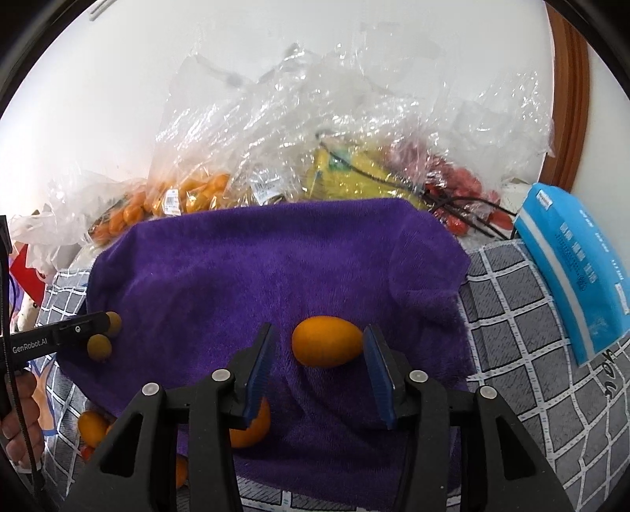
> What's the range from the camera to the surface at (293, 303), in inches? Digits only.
7.0
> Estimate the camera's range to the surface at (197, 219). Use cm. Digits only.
23.3
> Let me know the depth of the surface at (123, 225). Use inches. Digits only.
12.6
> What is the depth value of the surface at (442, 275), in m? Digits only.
0.149
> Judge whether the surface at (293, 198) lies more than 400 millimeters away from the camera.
Nope
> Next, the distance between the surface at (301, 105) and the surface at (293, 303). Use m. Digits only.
0.207
